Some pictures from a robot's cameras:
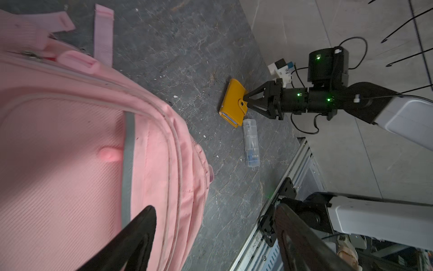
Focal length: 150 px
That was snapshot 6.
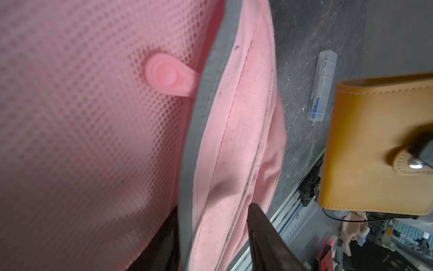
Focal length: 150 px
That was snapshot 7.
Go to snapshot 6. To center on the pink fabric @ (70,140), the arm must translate left.
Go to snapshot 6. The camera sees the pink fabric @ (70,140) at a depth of 14.2 cm.
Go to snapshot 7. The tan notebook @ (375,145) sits 11.3 cm from the gripper's fingertips.
